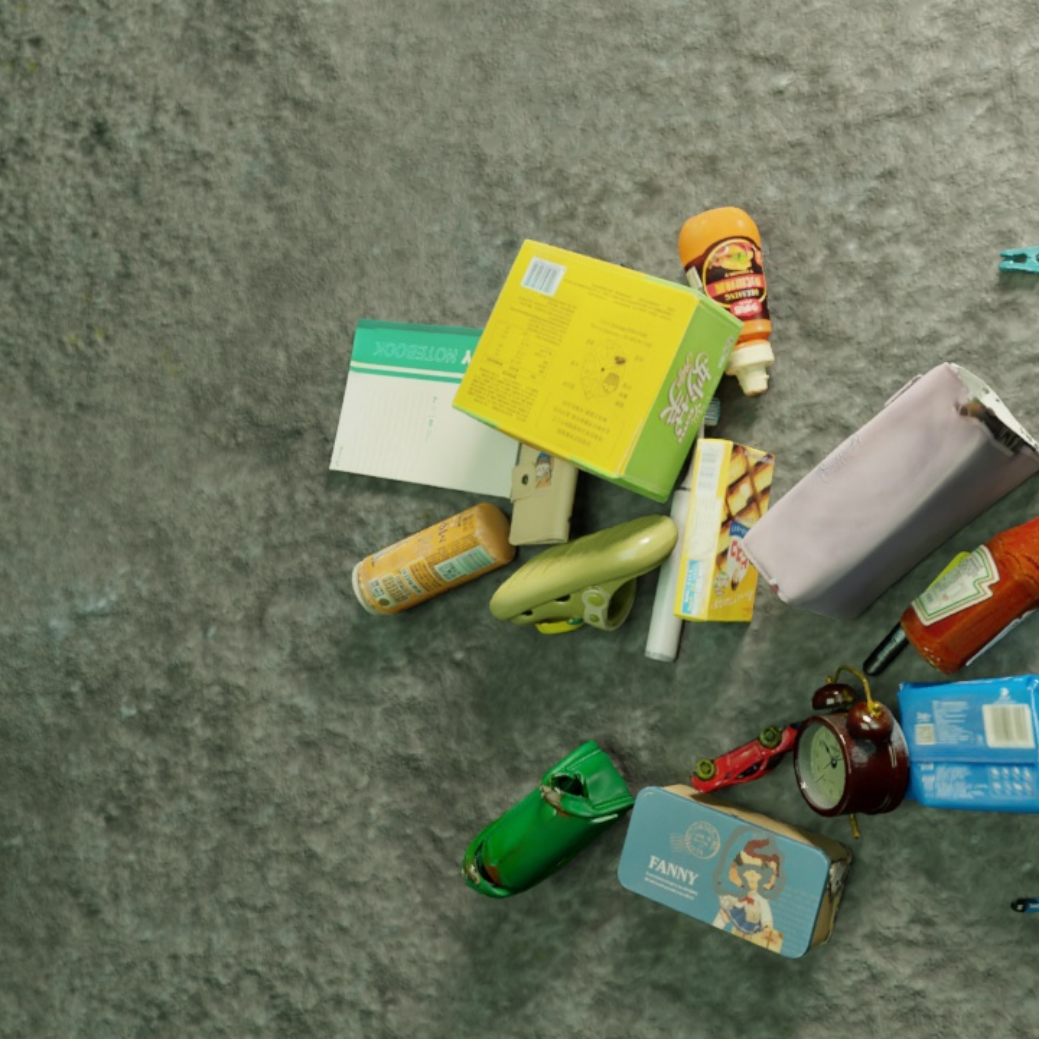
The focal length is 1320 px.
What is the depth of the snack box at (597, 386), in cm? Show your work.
Edges: (490, 314), (706, 410)
Physical span: about 19.0 cm
Span in the image = sqrt((706 - 490)^2 + (410 - 314)^2) = 236 px
Depth = focal length * physical span / span in the image = 1320 * 19.0 / 236 = 106.3 cm
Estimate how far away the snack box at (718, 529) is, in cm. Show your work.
Edges: (735, 442), (708, 621)
Physical span: about 14.2 cm
Span in the image = sqrt((735 - 708)^2 + (621 - 442)^2) = 181 px
Depth = focal length * physical span / span in the image = 1320 * 14.2 / 181 = 103.6 cm
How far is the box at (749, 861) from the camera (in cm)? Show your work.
Edges: (627, 829), (839, 908)
Physical span: about 17.7 cm
Span in the image = sqrt((839 - 627)^2 + (908 - 829)^2) = 226 px
Depth = focal length * physical span / span in the image = 1320 * 17.7 / 226 = 103.4 cm
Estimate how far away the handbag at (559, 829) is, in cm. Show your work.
Edges: (474, 889), (616, 766)
Physical span: about 15.3 cm
Span in the image = sqrt((616 - 474)^2 + (889 - 766)^2) = 188 px
Depth = focal length * physical span / span in the image = 1320 * 15.3 / 188 = 107.4 cm
